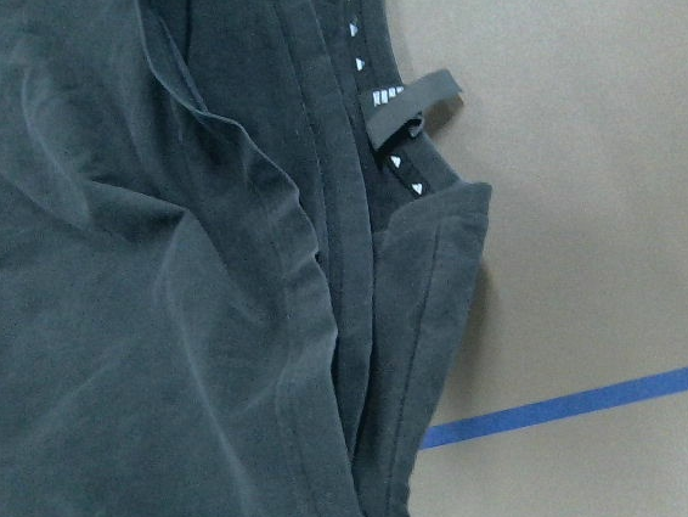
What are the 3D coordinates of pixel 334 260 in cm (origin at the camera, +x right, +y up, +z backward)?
(-0.4, -0.1, -25.7)

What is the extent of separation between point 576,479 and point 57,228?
1.014 ft

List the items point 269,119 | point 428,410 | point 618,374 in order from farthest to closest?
point 269,119
point 618,374
point 428,410

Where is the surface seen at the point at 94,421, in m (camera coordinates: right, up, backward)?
(-0.132, -0.086, -0.295)

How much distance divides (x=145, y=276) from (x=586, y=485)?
245 millimetres

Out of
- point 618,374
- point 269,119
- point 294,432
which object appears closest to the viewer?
point 294,432

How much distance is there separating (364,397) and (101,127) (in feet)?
0.710

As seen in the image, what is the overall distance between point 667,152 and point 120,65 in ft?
0.931

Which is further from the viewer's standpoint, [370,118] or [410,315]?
[370,118]

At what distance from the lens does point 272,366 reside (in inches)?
10.14

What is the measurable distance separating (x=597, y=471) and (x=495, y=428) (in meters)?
0.047

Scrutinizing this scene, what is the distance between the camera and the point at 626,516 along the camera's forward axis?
0.808 ft

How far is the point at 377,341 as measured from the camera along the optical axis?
0.752ft

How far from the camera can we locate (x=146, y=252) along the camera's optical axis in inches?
12.24

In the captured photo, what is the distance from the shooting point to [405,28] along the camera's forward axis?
0.291m

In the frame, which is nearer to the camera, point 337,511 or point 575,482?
point 337,511

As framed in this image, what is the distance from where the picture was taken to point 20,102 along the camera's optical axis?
342mm

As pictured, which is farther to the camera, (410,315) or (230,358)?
(230,358)

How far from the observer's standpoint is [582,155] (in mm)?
262

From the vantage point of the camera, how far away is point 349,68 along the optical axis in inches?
11.12

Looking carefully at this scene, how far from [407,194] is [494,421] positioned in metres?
0.115

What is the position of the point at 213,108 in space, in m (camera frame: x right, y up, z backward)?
(-0.068, 0.078, -0.294)

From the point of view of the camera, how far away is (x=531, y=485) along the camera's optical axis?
0.259 m
